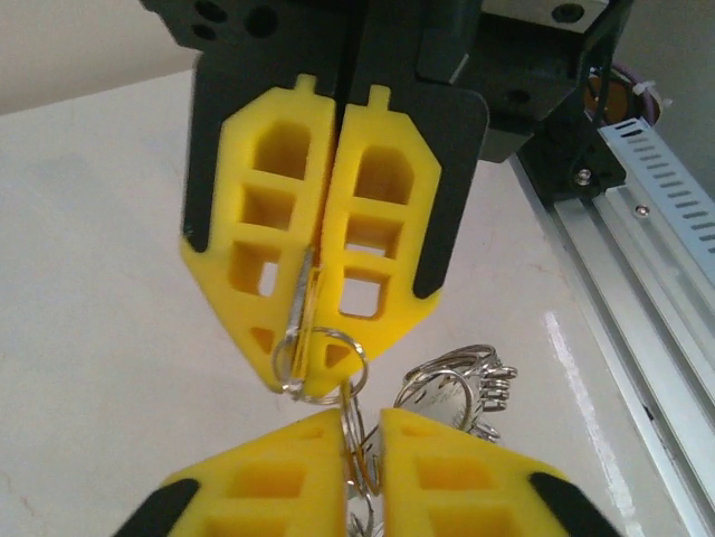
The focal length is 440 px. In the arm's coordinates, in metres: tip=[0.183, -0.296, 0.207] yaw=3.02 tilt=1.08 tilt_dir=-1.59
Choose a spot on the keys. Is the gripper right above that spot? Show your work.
Keys: at (299, 304)
Going straight down, the gripper lands at: (431, 524)
Offset right in the image ~ -0.008 m
Offset up in the image ~ 0.018 m
Image right, in the arm's axes = (cos(yaw), sin(yaw)) = (cos(3.02), sin(3.02)) = (-0.993, 0.121)
Image up, in the arm's axes = (-sin(yaw), cos(yaw)) = (-0.121, -0.993)
Move = offset right * image right + offset up * image up = -0.008 * (-0.993, 0.121) + 0.018 * (-0.121, -0.993) = (0.006, -0.019) m
New position = tip + move = (0.183, -0.296) + (0.006, -0.019) = (0.189, -0.315) m
Distance to move = sqrt(0.006**2 + (-0.019)**2) = 0.01992 m
Lined up (within 0.02 m)? 0.01992 < 0.02, so yes
